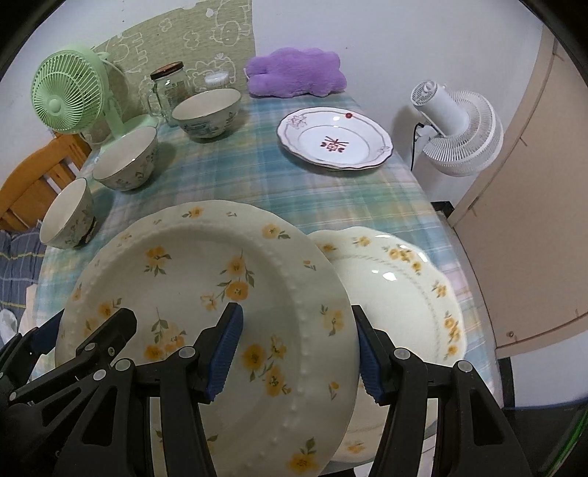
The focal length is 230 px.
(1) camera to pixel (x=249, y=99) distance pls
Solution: The depth is 43.2 centimeters.
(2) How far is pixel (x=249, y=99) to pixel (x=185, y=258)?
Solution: Roughly 46.1 centimeters in a straight line.
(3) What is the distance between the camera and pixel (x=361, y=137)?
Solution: Roughly 33.7 centimeters from the viewpoint.
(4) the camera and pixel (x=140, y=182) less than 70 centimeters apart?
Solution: yep
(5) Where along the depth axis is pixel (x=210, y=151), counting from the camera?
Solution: Roughly 33.7 centimeters from the viewpoint.
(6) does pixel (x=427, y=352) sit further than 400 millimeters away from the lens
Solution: nope
